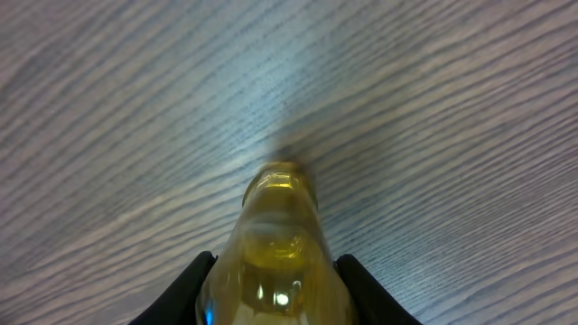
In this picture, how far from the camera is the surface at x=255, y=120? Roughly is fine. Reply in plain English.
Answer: The camera is 19 cm from the surface at x=255, y=120.
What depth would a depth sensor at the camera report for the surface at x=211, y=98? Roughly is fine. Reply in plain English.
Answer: It's about 19 cm away.
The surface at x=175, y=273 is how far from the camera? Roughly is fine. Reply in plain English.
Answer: Somewhere near 21 cm.
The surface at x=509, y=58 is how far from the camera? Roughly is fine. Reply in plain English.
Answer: The depth is 18 cm.
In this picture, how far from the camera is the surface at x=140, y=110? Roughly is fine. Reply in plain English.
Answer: About 19 cm from the camera.
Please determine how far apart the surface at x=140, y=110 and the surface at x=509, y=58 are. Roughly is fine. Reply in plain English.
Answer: Looks like 24 cm.
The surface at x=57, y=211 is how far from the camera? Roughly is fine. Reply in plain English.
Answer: The camera is 21 cm from the surface at x=57, y=211.
